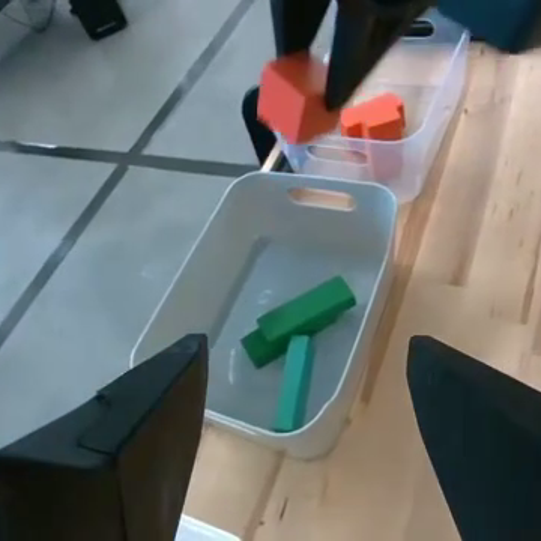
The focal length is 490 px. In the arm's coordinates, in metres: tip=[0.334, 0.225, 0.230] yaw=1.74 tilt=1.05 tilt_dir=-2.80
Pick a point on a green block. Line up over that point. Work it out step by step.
Green block: at (307, 314)
Spot straight below the gripper: below the image
Gap right in the image ≈ -0.047 m
Gap up in the image ≈ 0.154 m
Image right, in the arm's axes = (cos(yaw), sin(yaw)) = (cos(1.74), sin(1.74)) = (-0.168, 0.986)
Image up, in the arm's axes = (-sin(yaw), cos(yaw)) = (-0.986, -0.168)
Move = gap right × image right + gap up × image up = -0.047 × (-0.168, 0.986) + 0.154 × (-0.986, -0.168) = (-0.144, -0.072) m
Goal = tip + move = (0.334, 0.225) + (-0.144, -0.072) = (0.190, 0.153) m
Distance to move = √((-0.144)² + (-0.072)²) = 0.161 m
Lined up already (within 0.02 m)? 0.161 ≥ 0.02, so no
